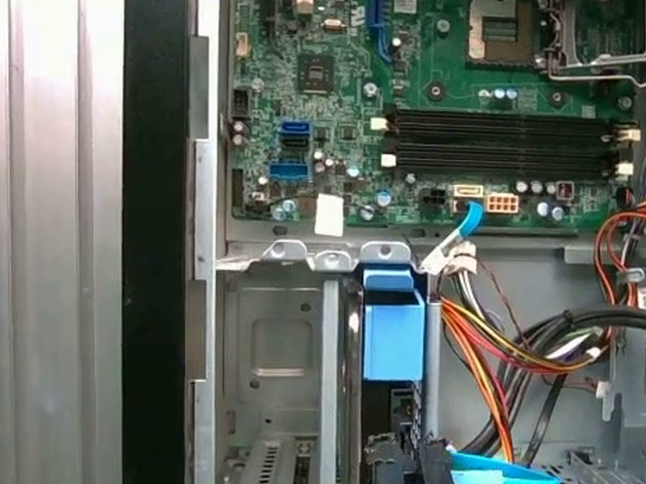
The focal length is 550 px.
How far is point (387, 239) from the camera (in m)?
0.341
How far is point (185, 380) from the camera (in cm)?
17.2
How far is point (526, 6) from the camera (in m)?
0.334
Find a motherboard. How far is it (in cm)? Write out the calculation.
Position in the image: (422, 73)
Edges: (235, 62), (625, 78)
Size in pixels = sqrt((625 - 235)^2 + (78 - 62)^2) = 390 px
Real size ≈ 23.3 cm
Distance = focal length * real size / size in pixels = 550 * 23.3 / 390 = 32.9 cm
